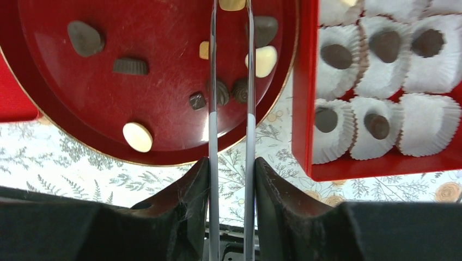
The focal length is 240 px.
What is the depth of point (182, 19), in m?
0.254
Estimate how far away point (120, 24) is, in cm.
25.2
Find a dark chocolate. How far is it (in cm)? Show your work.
Pixel: (335, 54)
Edges: (322, 49), (351, 63)
Apparent size = √((351 − 322)² + (63 − 49)²) = 32 px
Actual size ≈ 3.8 cm
Distance from the camera = focal length × actual size ÷ apparent size = 240 × 3.8 ÷ 32 = 28.5 cm
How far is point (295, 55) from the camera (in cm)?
26.2
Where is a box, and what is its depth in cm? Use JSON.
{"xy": [395, 164], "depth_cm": 28.7}
